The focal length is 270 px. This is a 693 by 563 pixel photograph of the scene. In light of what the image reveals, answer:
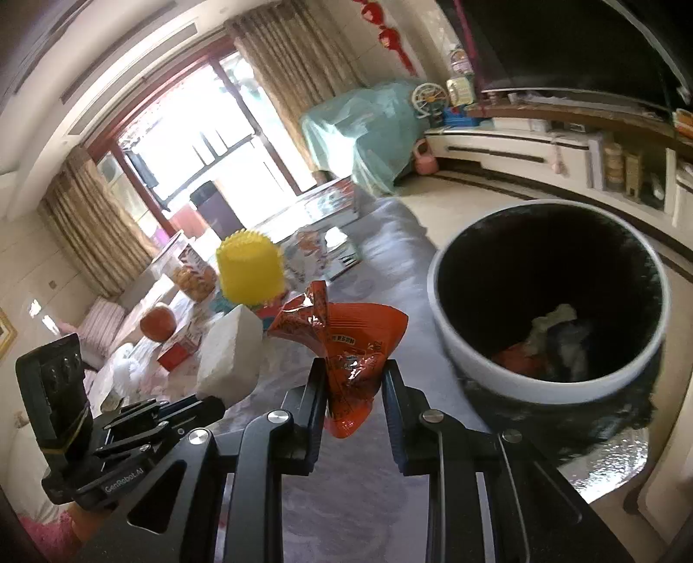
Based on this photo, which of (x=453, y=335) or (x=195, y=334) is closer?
(x=453, y=335)

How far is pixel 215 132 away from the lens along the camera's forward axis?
8.748 feet

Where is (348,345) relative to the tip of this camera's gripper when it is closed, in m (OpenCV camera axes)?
(-0.003, -0.016, -0.014)

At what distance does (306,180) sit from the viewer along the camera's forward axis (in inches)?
95.07

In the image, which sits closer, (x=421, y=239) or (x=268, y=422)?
(x=268, y=422)

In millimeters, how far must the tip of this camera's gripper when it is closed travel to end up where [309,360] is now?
111

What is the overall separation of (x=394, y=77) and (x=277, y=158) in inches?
51.24

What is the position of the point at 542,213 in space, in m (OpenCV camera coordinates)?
(0.186, -0.082, 0.201)

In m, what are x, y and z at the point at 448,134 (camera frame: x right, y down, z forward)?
(0.570, -0.955, 1.273)

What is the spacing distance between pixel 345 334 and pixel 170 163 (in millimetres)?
3828

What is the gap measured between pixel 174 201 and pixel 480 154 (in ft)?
11.376

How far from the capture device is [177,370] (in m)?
0.366

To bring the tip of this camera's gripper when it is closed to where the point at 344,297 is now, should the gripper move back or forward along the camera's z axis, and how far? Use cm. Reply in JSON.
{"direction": "forward", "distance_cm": 14.0}

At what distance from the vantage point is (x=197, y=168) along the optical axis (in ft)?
9.143

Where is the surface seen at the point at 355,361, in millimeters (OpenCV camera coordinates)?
(2, 27, 110)

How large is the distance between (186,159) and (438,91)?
10.154ft

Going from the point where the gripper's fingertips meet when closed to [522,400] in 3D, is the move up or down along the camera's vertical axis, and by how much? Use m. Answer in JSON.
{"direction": "down", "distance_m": 0.019}

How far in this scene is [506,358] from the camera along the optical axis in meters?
0.259

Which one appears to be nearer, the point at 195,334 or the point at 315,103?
the point at 195,334

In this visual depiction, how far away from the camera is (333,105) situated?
1.780 m

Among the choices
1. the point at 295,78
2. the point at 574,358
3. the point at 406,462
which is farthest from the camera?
the point at 295,78

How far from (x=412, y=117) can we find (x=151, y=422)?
1.875m

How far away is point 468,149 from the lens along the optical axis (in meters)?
1.229

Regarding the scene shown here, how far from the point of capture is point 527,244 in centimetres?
22.3

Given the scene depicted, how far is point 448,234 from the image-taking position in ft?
3.595

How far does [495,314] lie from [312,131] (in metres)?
2.202

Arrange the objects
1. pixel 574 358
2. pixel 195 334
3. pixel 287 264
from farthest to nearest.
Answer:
pixel 195 334 > pixel 287 264 > pixel 574 358
